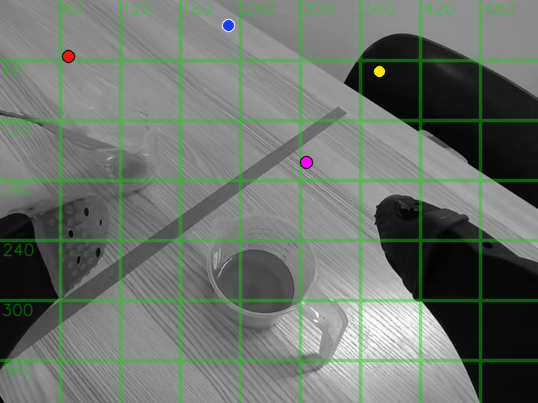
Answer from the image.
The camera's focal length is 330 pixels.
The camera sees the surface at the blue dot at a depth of 639 mm.
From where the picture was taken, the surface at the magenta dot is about 472 mm away.
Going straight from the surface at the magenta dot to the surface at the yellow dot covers 276 mm.
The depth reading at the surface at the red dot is 520 mm.
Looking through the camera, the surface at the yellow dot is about 609 mm away.
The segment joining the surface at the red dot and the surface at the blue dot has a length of 290 mm.
